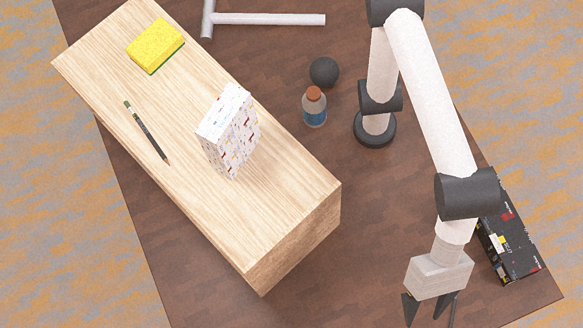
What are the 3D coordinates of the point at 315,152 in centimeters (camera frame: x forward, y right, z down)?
(143.4, 5.0, -2.4)

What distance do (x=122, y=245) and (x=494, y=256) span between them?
1214 mm

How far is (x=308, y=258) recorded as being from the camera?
136.2 cm

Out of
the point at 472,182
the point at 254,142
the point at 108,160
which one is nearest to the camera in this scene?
the point at 472,182

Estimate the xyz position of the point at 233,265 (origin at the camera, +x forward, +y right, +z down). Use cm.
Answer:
(135.7, -11.5, 20.4)

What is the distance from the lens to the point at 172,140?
3.800 feet

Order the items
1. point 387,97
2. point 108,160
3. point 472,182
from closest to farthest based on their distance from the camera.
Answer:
point 472,182, point 387,97, point 108,160

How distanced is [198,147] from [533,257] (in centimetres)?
65.5

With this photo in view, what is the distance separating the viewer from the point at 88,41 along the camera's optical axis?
1230 mm

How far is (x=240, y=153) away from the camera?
1.090 m

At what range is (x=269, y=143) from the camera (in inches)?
45.13

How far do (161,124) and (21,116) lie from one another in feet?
4.215

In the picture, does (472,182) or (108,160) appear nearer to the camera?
(472,182)

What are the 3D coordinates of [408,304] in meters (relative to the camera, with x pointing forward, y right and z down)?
(1.025, 0.177, 0.213)

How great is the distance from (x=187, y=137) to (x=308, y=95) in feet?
0.956

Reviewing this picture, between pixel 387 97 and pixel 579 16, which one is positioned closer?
pixel 387 97

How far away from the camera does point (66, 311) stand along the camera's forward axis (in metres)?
2.039

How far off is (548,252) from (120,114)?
1396mm

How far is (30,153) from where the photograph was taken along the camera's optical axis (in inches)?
87.10

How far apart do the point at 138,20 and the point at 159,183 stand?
14.00 inches

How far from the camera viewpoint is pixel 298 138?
4.746ft

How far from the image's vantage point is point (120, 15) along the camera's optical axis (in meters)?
1.244

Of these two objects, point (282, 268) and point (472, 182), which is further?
point (282, 268)
